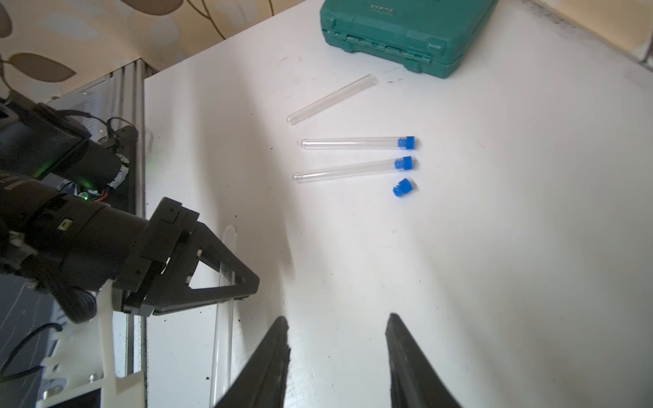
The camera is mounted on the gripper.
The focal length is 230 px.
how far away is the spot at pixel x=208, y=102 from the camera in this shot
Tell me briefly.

43.4 cm, roughly.

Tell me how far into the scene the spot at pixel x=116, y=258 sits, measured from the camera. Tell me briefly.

It's roughly 17.3 cm from the lens.

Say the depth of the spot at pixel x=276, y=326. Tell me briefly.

Close to 8.6 cm.

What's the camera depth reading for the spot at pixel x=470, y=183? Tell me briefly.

Depth: 27.9 cm.

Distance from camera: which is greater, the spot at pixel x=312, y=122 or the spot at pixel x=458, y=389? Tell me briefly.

It would be the spot at pixel x=312, y=122.

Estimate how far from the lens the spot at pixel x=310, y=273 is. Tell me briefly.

About 27.1 cm.

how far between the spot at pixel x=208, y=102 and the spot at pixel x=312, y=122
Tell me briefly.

22.4 cm or so.

